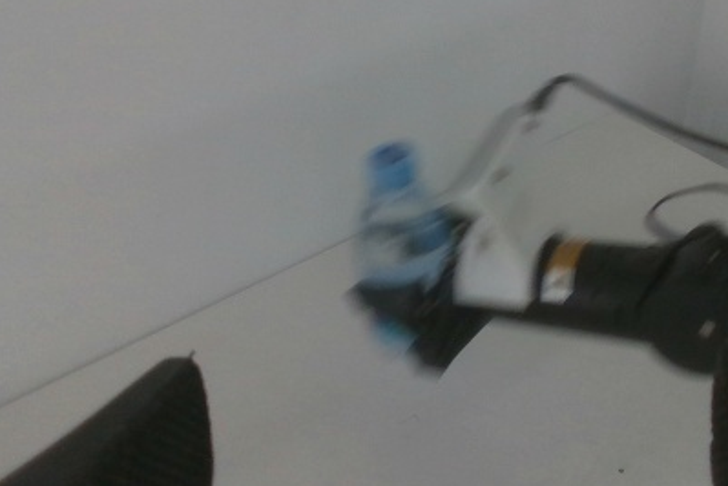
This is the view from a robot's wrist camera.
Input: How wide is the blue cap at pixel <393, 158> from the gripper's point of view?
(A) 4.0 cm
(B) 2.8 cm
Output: (B) 2.8 cm
